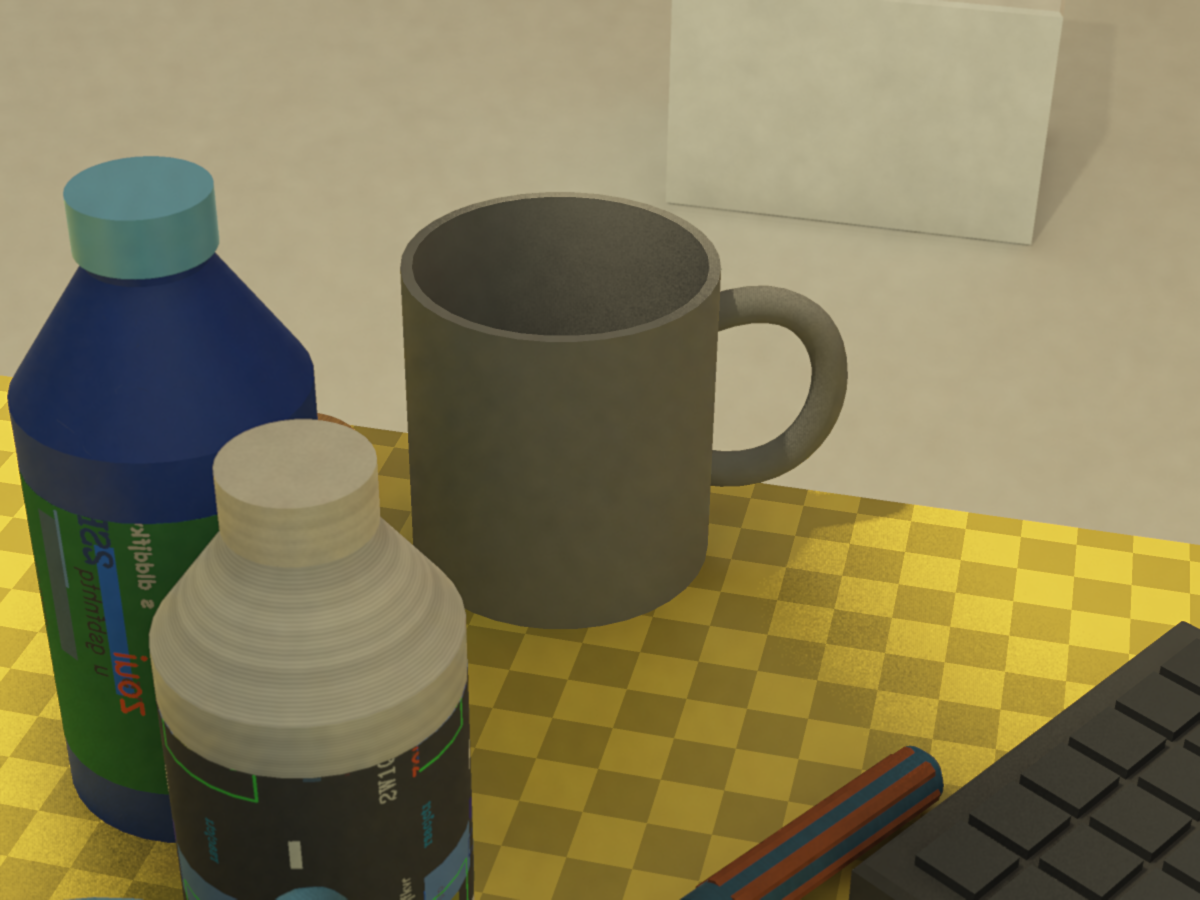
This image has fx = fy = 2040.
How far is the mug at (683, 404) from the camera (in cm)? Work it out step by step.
True size ≈ 11.8 cm
Edges: (407, 417), (844, 397)
Size in the image = √((844 − 407)² + (417 − 397)²) = 437 px
Depth = focal length × true size ÷ size in the image = 2040 × 11.8 ÷ 437 = 55.1 cm
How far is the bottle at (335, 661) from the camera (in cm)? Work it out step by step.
True size ≈ 5.9 cm
Edges: (152, 667), (466, 657)
Size in the image = √((466 − 152)² + (667 − 657)²) = 314 px
Depth = focal length × true size ÷ size in the image = 2040 × 5.9 ÷ 314 = 38.3 cm
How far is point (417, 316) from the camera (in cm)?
50.8
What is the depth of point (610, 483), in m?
0.513
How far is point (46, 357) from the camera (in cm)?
42.0
